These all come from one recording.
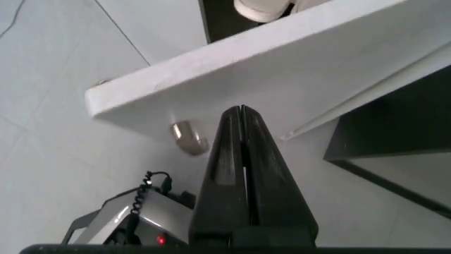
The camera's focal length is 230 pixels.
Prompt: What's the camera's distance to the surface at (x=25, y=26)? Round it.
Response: 105 centimetres

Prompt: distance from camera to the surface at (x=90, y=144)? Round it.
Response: 98 centimetres

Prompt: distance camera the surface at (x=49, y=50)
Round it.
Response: 102 centimetres

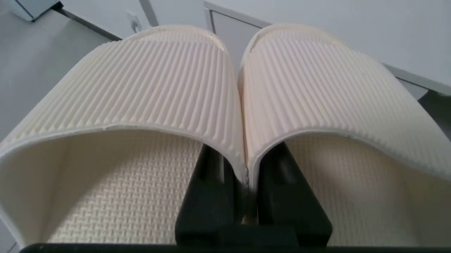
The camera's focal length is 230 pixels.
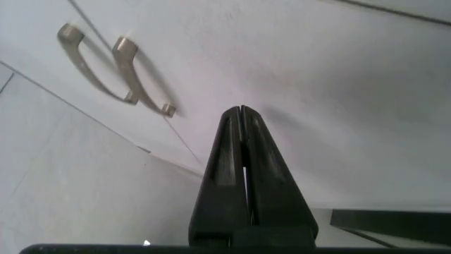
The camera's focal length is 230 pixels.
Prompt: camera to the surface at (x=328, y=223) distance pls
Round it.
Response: 84 centimetres

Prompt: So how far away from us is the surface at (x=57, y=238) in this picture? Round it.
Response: 87 centimetres

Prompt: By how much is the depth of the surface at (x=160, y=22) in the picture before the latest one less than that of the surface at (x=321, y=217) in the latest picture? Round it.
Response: 12 centimetres

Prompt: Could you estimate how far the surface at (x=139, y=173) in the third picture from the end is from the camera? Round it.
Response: 95 centimetres

